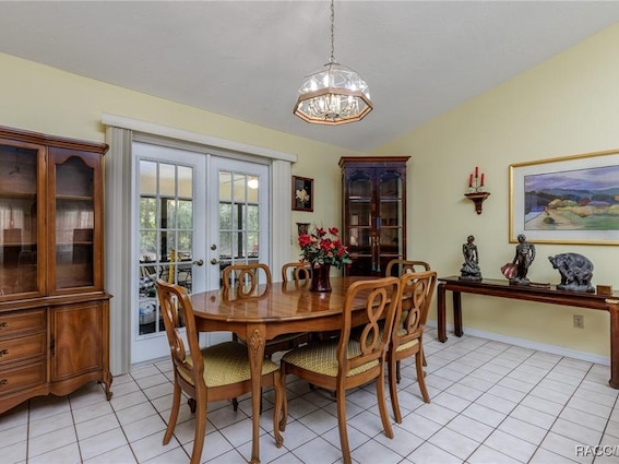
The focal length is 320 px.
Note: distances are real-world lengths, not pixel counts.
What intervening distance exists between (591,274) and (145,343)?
4.00 metres

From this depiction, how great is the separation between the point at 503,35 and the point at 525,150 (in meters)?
1.21

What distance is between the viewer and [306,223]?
414cm

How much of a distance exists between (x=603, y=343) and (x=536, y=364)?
64cm

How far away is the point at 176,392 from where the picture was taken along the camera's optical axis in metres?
1.82

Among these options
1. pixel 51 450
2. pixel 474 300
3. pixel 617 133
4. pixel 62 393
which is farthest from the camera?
pixel 474 300

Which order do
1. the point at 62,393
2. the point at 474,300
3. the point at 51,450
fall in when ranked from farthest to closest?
1. the point at 474,300
2. the point at 62,393
3. the point at 51,450

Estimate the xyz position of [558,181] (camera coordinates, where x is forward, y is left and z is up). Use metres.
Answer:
(3.25, -2.47, 0.50)

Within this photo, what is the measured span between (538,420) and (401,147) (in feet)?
11.1

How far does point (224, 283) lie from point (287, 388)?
96 cm

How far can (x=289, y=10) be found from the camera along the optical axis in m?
2.26

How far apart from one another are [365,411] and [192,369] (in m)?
1.23

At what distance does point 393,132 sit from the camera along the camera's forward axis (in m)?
4.36

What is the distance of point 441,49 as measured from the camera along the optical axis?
113 inches

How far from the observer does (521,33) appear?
111 inches

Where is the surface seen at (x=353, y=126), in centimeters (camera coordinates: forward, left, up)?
(405, -54, 132)

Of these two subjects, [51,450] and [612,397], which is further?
[612,397]

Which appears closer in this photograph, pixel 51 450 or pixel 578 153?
pixel 51 450

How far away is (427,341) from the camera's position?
3.69 meters

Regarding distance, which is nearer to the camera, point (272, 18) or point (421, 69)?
point (272, 18)

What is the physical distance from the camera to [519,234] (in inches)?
137

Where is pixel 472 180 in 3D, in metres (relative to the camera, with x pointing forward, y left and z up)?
(3.83, -1.91, 0.60)

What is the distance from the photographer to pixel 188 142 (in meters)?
3.15
